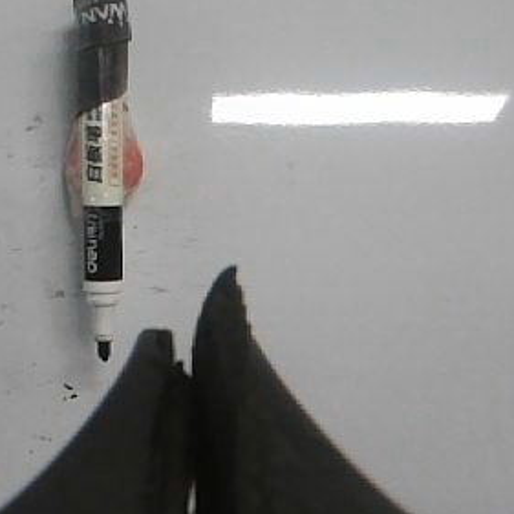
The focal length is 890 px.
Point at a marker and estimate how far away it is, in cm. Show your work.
Position in the image: (101, 147)
Edges: (66, 171), (141, 171)
Apparent size = 141 - 66 = 75 px
Actual size ~ 2.8 cm
Depth = focal length * actual size / apparent size = 890 * 2.8 / 75 = 33.2 cm
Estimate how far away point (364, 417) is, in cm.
35.6
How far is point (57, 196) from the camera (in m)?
0.35
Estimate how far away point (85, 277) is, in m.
0.33
